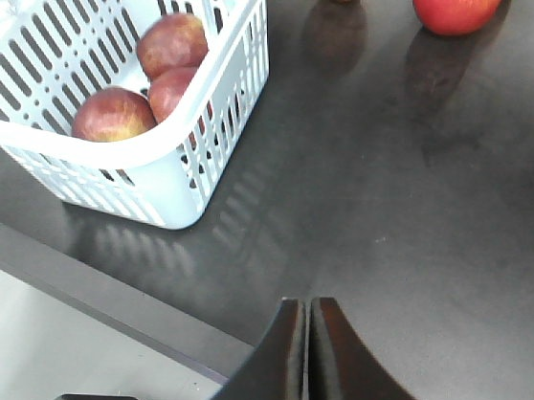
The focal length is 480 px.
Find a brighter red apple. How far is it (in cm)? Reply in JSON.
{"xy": [443, 16], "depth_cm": 47.3}
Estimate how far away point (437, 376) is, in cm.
32.8
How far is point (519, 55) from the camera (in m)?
0.498
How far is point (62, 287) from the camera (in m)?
0.336
